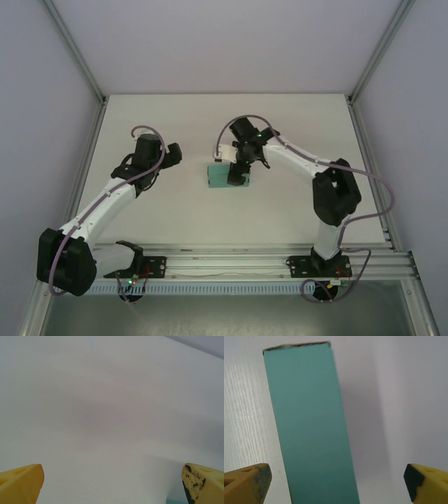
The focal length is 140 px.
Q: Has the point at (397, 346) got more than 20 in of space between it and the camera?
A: No.
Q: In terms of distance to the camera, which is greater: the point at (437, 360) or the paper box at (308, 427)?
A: The point at (437, 360).
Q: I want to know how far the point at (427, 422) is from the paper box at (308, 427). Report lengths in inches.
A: Approximately 7.7 in.
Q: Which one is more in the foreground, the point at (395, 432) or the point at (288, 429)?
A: The point at (288, 429).
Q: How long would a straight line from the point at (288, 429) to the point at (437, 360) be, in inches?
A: Approximately 9.4 in.
